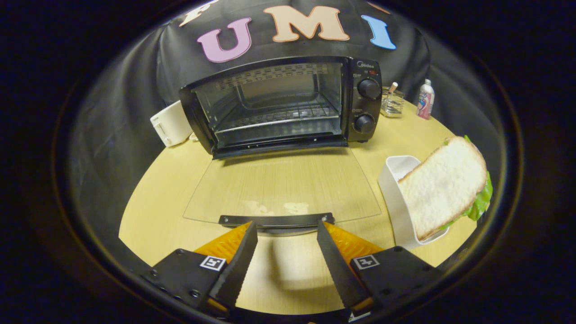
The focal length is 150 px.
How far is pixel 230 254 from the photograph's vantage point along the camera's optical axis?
0.080 metres

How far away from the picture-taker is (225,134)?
26.9 centimetres

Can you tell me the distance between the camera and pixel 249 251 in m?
0.105

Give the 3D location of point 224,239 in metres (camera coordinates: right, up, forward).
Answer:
(-0.055, -0.069, 0.100)

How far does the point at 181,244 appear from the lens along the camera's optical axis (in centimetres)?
15.4

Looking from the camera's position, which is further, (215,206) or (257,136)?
(257,136)

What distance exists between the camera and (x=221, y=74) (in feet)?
0.546

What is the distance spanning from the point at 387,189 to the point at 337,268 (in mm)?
149

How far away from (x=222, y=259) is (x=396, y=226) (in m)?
0.190

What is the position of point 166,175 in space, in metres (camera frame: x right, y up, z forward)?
(-0.328, -0.022, 0.285)

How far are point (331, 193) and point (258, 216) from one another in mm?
111

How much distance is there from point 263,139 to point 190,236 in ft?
0.791

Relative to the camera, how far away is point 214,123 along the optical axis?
25.9 cm

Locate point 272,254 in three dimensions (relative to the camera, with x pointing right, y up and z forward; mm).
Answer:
(-23, -121, 151)

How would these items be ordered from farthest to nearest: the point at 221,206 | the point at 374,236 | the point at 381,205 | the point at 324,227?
the point at 221,206 > the point at 381,205 > the point at 374,236 > the point at 324,227

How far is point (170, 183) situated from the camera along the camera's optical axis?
0.261m

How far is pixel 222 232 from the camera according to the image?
0.574 feet

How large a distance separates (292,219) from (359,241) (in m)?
0.091

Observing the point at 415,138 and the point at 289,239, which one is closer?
the point at 289,239

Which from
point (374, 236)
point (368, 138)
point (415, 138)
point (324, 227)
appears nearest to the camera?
point (324, 227)

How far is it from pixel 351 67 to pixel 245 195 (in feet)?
0.939

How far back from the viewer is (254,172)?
26.0cm

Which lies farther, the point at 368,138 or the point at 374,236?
the point at 368,138
